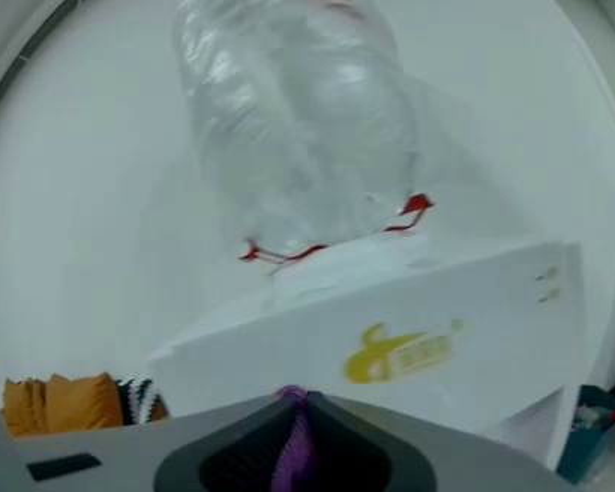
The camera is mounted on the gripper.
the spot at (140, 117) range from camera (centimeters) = 52.4
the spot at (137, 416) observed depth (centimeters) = 43.4
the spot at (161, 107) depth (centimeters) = 51.8
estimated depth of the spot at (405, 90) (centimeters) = 46.2
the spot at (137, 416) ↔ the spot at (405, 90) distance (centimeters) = 107.9
